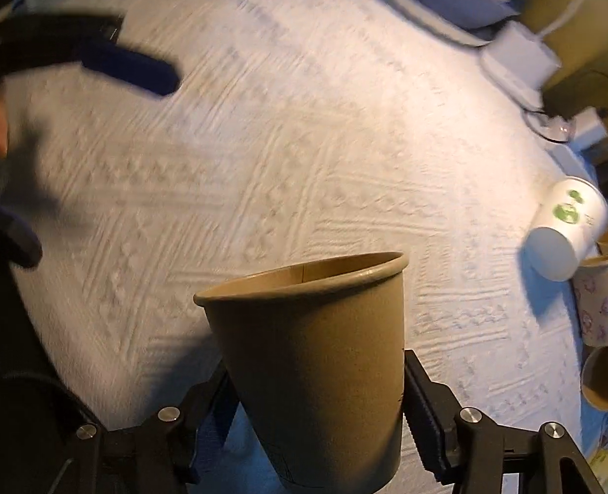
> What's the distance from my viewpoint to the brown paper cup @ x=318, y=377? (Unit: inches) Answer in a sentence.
The depth of the brown paper cup @ x=318, y=377 is 2.8 in.
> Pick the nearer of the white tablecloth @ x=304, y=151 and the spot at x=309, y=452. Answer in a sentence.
From the camera's viewpoint, the closer of the white tablecloth @ x=304, y=151 and the spot at x=309, y=452 is the spot at x=309, y=452.
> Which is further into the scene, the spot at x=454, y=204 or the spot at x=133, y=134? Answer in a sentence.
From the camera's viewpoint, the farther of the spot at x=454, y=204 and the spot at x=133, y=134 is the spot at x=454, y=204.
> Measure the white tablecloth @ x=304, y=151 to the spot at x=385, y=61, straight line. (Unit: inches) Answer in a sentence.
The real-world distance between the white tablecloth @ x=304, y=151 and the spot at x=385, y=61 is approximately 5.4 in.
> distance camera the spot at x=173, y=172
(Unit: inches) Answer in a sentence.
The camera's distance to the spot at x=173, y=172 comes out to 6.1 in.
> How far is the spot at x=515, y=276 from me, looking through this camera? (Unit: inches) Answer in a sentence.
The spot at x=515, y=276 sits 7.8 in from the camera.
